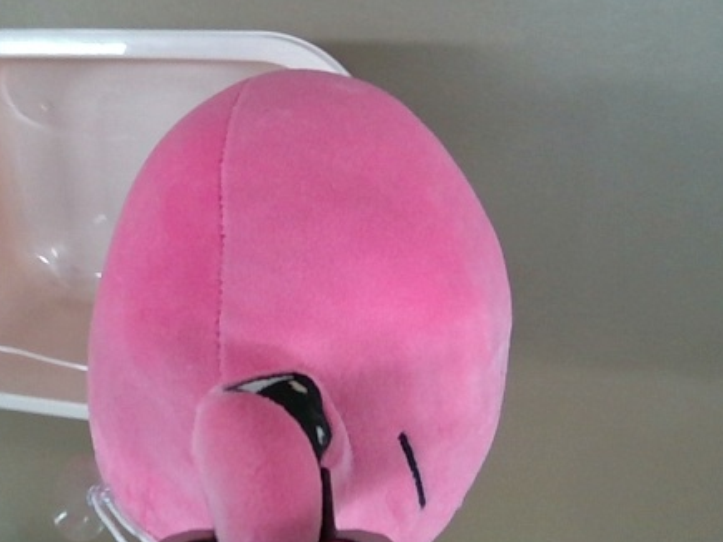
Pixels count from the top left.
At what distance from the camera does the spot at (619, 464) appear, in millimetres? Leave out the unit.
526
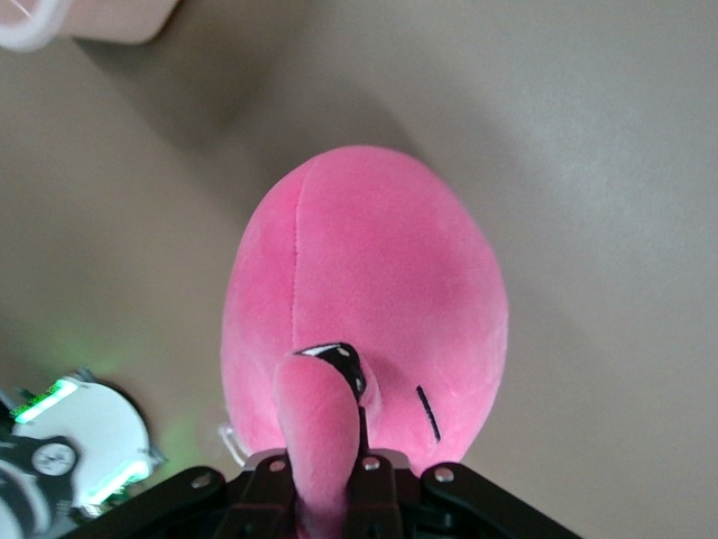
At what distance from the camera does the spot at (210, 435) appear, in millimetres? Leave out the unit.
578
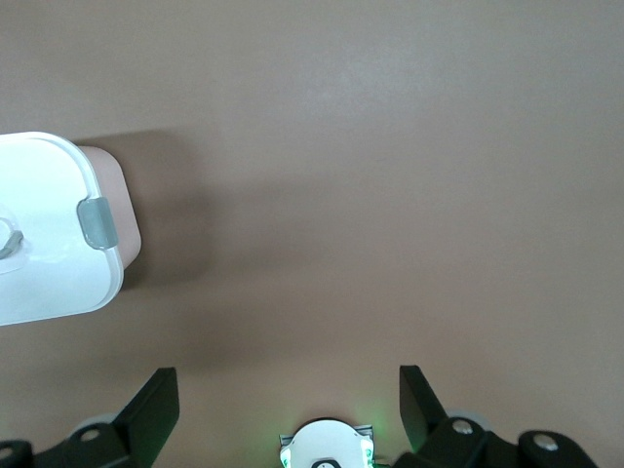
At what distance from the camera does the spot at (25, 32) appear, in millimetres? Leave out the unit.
541
